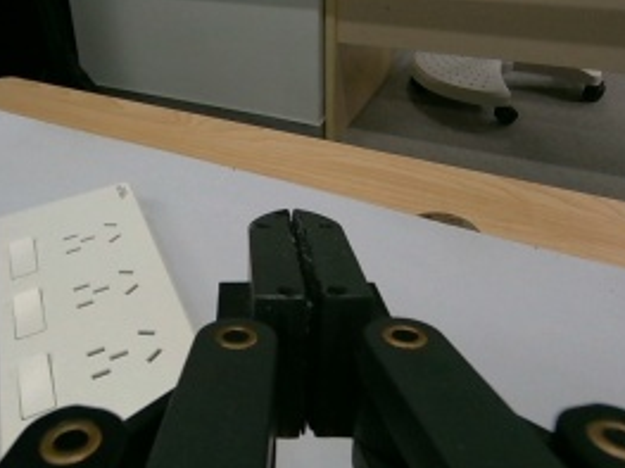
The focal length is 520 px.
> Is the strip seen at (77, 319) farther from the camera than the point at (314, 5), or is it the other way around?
the point at (314, 5)
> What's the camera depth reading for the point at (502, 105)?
167 cm
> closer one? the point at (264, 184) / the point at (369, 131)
the point at (264, 184)
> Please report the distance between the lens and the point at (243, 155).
42 cm
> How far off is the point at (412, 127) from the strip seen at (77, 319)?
154 cm
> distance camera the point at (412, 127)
166 cm
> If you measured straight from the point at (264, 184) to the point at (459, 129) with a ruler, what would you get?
140 cm
